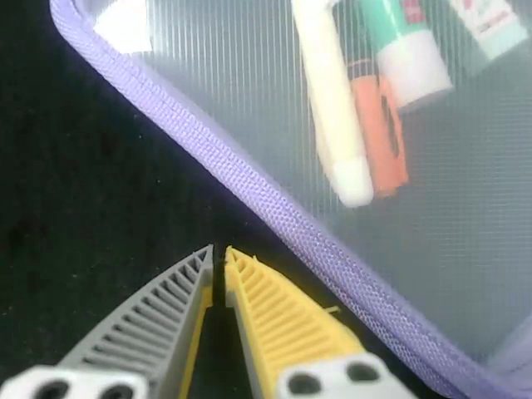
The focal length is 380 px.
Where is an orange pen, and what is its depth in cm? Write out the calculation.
Position in the image: (381, 125)
Endpoints: (365, 59), (395, 190)
Apparent size = √((395 − 365)² + (190 − 59)²) = 134 px
True size ≈ 5.2 cm
Depth = focal length × true size ÷ apparent size = 380 × 5.2 ÷ 134 = 14.7 cm
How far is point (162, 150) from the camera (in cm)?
14.9
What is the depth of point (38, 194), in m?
0.147
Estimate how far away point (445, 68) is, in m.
0.148
